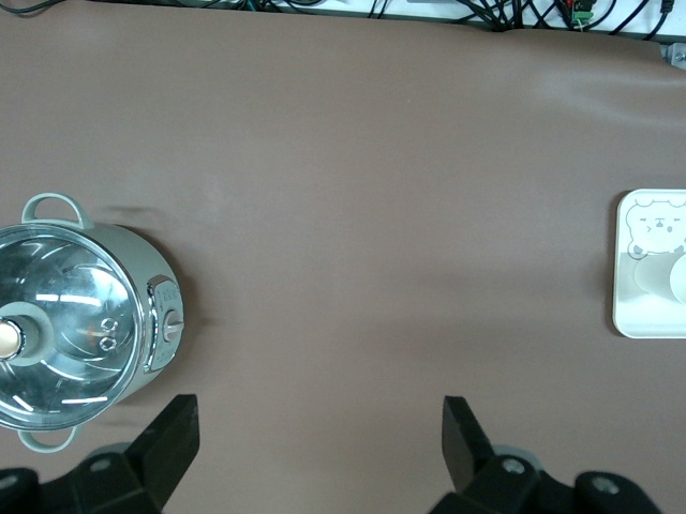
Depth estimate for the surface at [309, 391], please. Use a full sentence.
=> Looking through the camera, the surface at [309, 391] is about 24.3 inches away.
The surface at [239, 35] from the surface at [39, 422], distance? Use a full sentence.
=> Taking depth into account, the surface at [239, 35] and the surface at [39, 422] are 22.3 inches apart.
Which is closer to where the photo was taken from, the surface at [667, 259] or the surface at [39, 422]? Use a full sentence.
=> In the comparison between the surface at [667, 259] and the surface at [39, 422], the closer to the camera is the surface at [39, 422].
